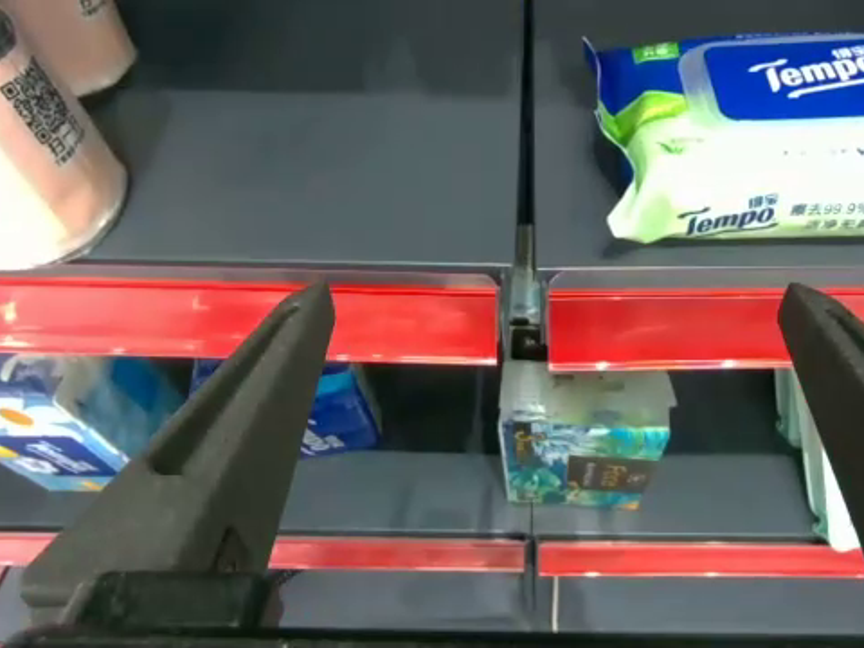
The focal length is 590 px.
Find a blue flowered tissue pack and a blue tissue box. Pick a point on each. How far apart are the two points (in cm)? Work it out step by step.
Blue flowered tissue pack: pixel (584, 429), depth ≈ 45.3 cm
Blue tissue box: pixel (342, 429), depth ≈ 60.5 cm
Difference in the image plane ≈ 23.1 cm
Depth difference = 60.5 - 45.3 = 15.2 cm
Total distance = √(difference in the image plane² + depth difference²) = √(23.1² + 15.2²) = 27.7 cm
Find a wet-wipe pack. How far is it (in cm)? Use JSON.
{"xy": [816, 134], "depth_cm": 24.0}
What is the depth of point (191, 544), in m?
0.069
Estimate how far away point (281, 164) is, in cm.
30.5
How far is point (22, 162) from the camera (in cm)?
23.2
